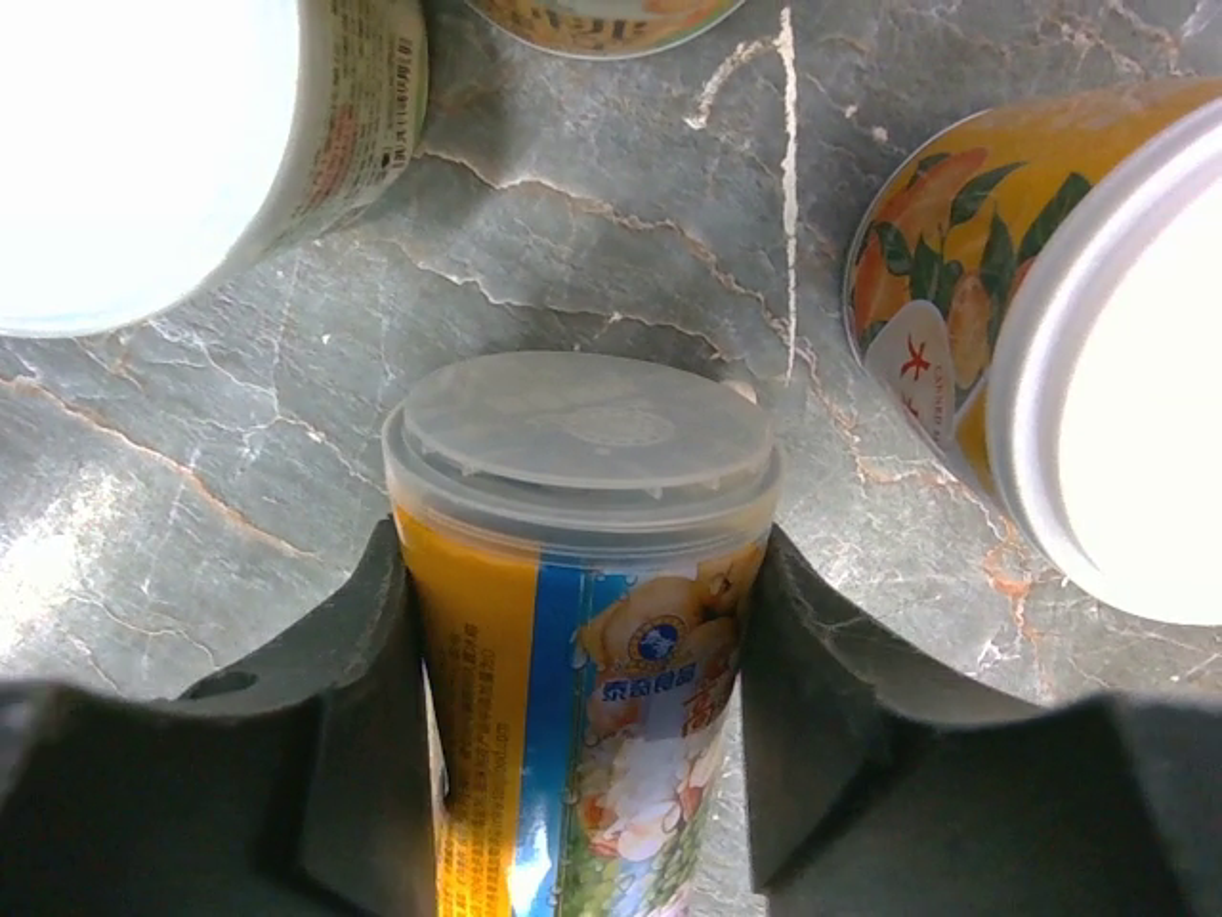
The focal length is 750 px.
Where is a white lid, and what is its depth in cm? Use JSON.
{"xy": [1104, 392], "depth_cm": 8.1}
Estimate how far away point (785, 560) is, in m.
0.117
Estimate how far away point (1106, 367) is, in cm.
8.0
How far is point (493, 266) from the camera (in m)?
0.146
